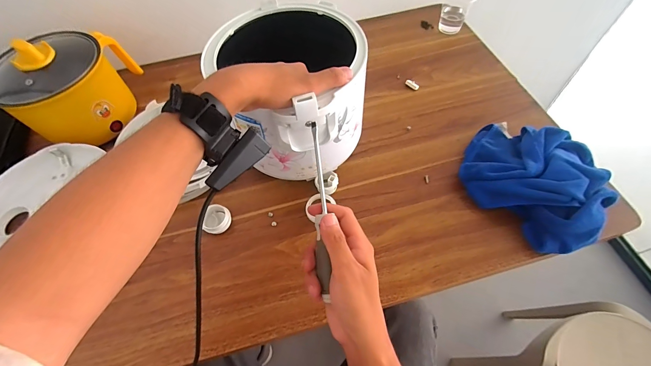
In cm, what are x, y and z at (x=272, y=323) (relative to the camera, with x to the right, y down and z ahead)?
(-6.7, 17.6, 37.5)

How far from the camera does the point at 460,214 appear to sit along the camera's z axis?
1.431 ft

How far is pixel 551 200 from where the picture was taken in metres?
0.39

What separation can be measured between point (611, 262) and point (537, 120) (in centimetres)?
93.2

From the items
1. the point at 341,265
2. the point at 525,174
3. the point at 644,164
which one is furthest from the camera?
the point at 644,164

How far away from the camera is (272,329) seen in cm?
36.9

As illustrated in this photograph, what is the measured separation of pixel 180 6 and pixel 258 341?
2.114 feet

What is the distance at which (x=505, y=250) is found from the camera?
40.6 cm

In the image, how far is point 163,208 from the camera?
0.783ft

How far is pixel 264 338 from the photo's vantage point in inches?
14.39

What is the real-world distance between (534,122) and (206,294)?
23.29 inches

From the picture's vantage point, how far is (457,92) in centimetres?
56.7

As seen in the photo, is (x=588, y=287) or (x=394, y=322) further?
(x=588, y=287)

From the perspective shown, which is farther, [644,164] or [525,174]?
[644,164]

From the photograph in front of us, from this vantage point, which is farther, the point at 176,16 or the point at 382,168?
the point at 176,16

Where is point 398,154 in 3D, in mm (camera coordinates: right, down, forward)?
(122, -47, 498)

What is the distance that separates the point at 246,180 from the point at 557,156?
45.3cm

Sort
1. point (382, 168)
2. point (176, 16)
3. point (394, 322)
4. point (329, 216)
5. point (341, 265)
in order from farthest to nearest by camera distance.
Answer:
point (176, 16)
point (394, 322)
point (382, 168)
point (329, 216)
point (341, 265)

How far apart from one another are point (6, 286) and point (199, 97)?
0.17 metres

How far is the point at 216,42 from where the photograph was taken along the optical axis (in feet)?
1.27

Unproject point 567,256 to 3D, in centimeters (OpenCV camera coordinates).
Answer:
(90.8, 27.7, 111.9)

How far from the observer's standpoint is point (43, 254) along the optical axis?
0.608 feet

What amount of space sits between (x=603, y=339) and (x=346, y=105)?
0.71m
